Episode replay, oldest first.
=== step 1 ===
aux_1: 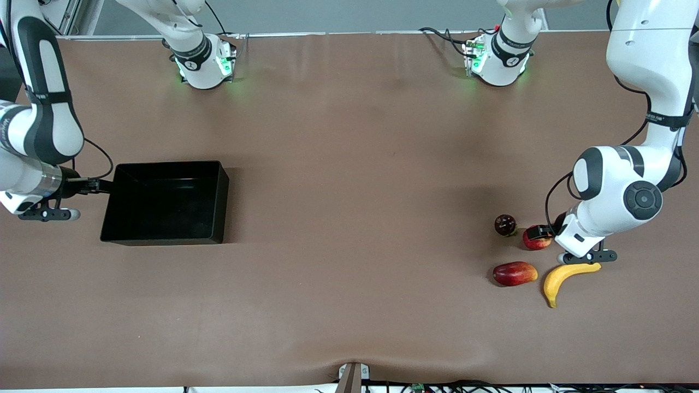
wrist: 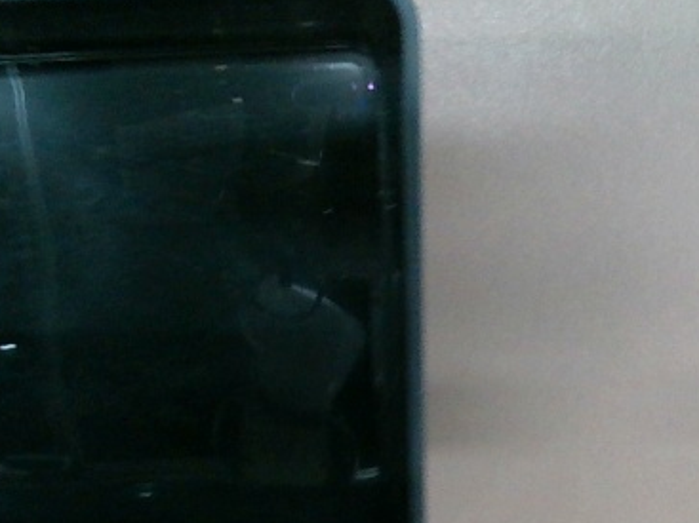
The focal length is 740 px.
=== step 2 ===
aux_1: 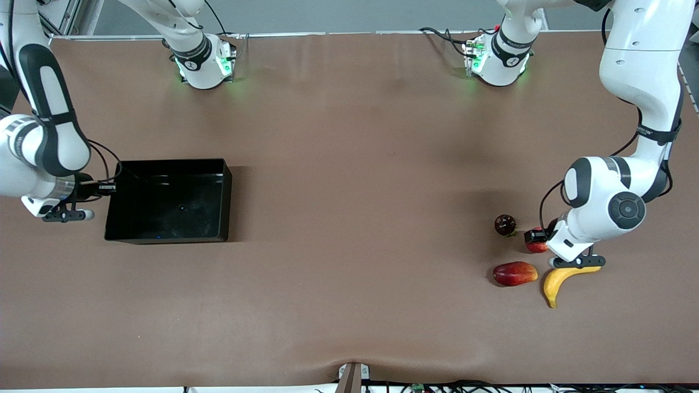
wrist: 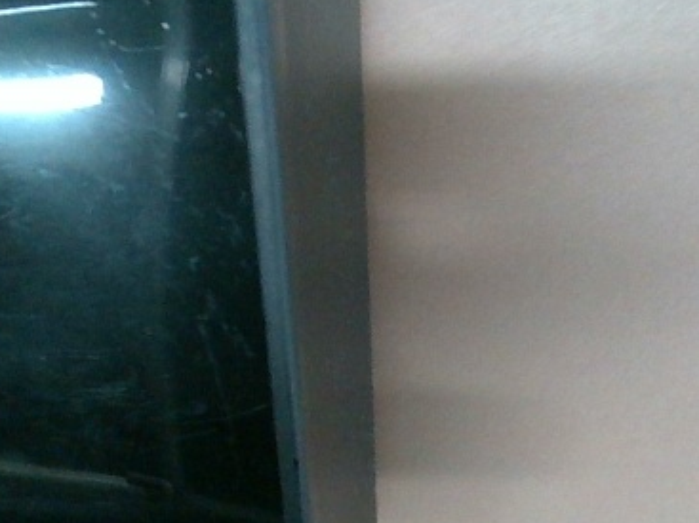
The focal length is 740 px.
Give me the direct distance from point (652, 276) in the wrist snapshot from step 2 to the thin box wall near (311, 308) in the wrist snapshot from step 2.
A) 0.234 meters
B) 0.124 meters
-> B)
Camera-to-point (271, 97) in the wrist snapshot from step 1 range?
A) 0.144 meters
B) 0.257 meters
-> B)
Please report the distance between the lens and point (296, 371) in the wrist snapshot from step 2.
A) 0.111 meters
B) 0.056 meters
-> A)
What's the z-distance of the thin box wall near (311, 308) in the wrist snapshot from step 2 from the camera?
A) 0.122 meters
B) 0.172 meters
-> A)
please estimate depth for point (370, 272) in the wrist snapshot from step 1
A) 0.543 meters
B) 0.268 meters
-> B)
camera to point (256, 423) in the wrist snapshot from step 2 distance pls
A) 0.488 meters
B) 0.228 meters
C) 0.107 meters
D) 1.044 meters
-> B)
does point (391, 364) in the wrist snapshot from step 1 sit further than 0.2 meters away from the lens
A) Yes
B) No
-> A)
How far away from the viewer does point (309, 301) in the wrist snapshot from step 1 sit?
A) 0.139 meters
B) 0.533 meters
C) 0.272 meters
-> C)
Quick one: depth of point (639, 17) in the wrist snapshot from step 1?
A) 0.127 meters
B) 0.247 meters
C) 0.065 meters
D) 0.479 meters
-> B)
